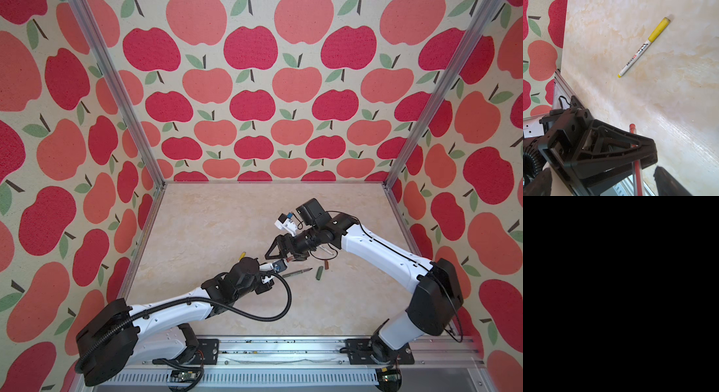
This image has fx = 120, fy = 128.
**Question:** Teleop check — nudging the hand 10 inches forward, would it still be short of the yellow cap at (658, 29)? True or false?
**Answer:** false

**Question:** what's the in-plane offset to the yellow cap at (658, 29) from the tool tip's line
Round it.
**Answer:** right: 4 inches / up: 4 inches

